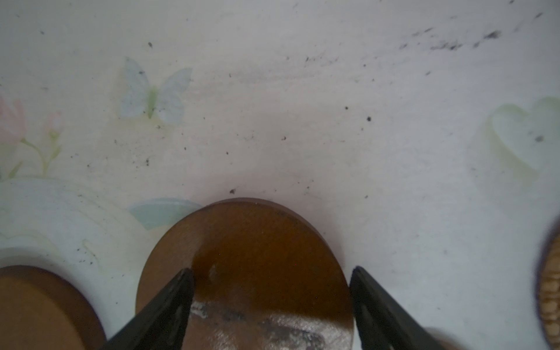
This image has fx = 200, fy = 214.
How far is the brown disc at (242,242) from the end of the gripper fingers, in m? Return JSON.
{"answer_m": 0.023}
